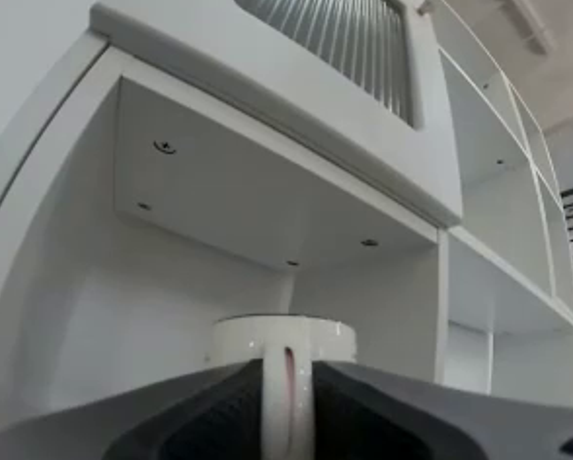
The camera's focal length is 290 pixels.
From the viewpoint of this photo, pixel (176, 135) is 166 millimeters away.
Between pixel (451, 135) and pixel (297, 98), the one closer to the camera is pixel (297, 98).
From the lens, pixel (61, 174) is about 110 millimeters away.
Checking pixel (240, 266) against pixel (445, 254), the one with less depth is pixel (445, 254).
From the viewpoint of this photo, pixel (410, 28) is 295 millimeters away.
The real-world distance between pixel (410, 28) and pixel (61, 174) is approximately 380 millimeters.
